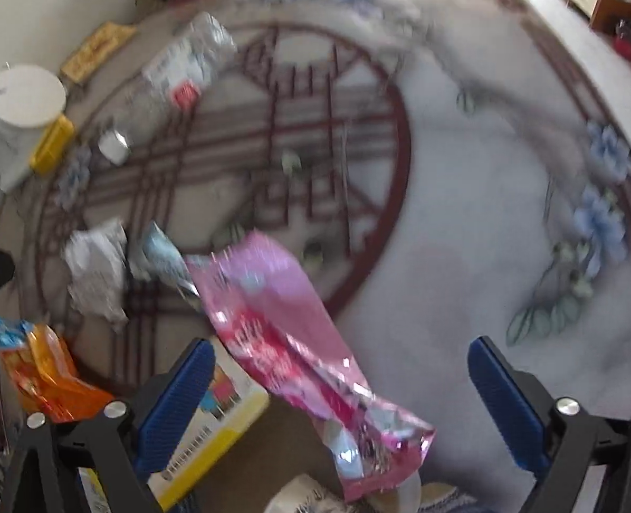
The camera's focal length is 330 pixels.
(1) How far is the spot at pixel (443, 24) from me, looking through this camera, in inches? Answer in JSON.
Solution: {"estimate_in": 10.7}
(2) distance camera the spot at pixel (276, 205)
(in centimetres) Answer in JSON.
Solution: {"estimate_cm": 22.7}
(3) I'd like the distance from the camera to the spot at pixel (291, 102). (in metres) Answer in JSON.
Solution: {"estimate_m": 0.261}
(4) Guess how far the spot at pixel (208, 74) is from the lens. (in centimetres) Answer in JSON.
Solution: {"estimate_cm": 27.2}
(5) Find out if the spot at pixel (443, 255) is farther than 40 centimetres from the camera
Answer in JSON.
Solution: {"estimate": false}
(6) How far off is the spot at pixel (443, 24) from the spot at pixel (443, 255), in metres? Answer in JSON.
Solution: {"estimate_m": 0.276}
